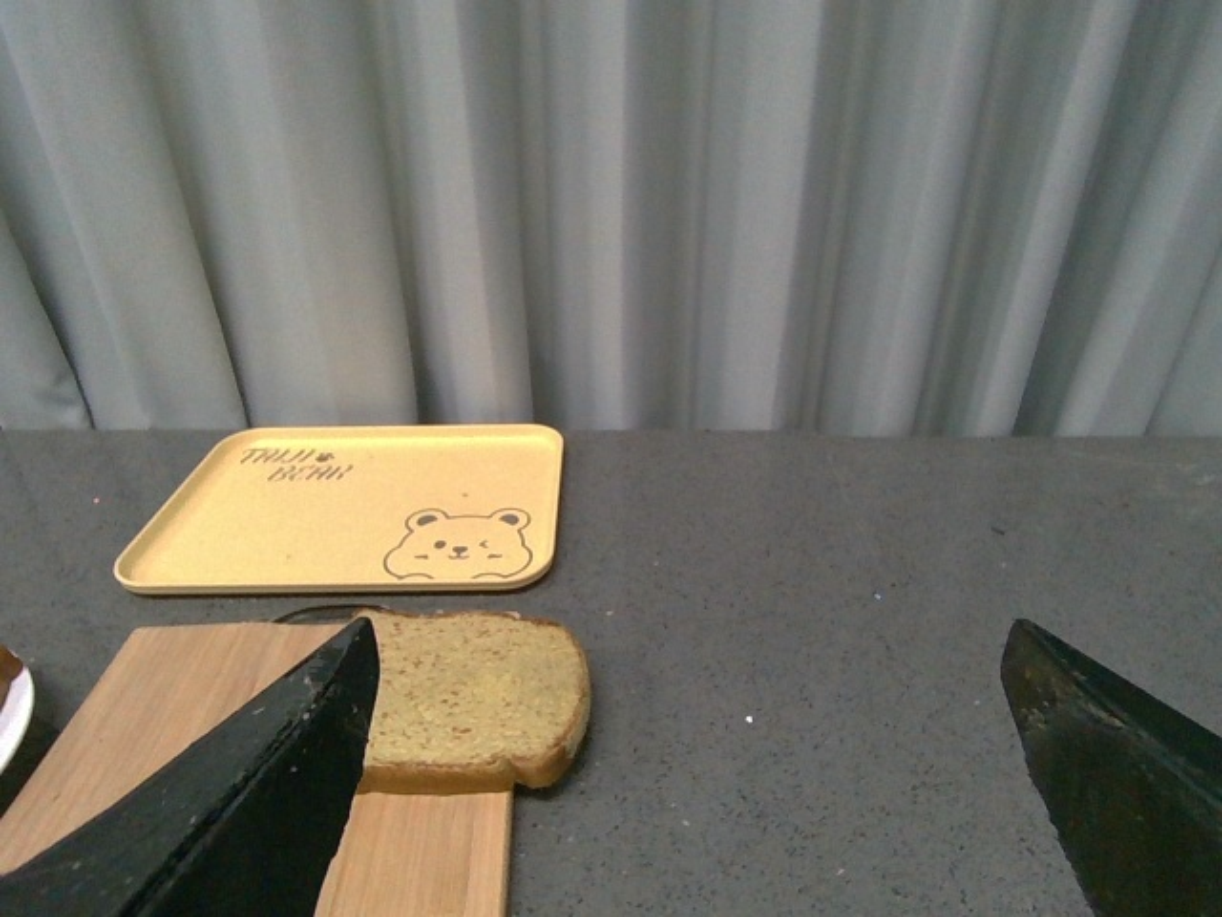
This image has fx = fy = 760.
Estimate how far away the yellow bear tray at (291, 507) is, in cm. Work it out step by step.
Actual size ≈ 31.8 cm
Edges: (158, 513), (557, 506)
Size in pixels = √((557 − 158)² + (513 − 506)²) = 399 px
Depth = focal length × actual size / size in pixels = 760 × 31.8 / 399 = 60.6 cm
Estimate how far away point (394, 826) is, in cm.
35.7
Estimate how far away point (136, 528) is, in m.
0.60
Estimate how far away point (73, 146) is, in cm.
58.4
